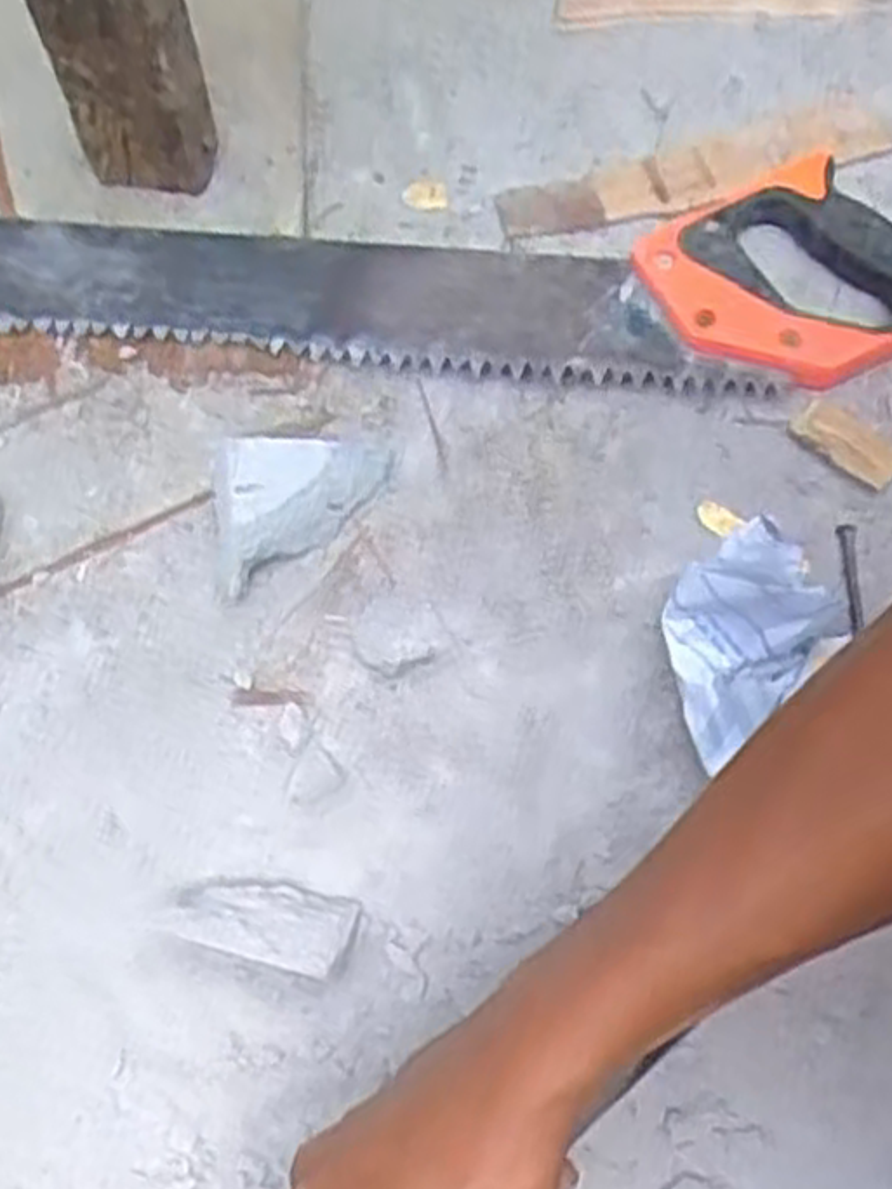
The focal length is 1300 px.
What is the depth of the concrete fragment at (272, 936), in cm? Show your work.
Opposite edges: (175, 897), (350, 945)
True size ≈ 7.6 cm
Size in pixels = sqrt((350 - 175)^2 + (945 - 897)^2) = 181 px
Depth = focal length * true size / size in pixels = 1300 * 7.6 / 181 = 54.6 cm
